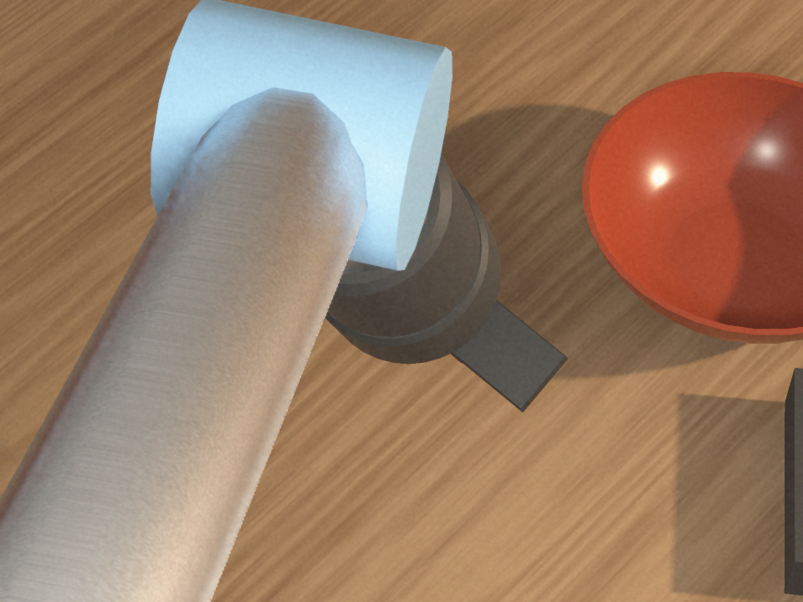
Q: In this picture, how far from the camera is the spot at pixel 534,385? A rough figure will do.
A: 753 mm
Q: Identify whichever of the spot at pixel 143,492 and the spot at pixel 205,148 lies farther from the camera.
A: the spot at pixel 205,148
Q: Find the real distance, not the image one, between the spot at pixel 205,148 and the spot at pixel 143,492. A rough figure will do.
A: 141 mm
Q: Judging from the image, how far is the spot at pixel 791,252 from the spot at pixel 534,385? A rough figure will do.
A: 279 mm
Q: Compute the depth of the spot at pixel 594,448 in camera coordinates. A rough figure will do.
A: 936 mm
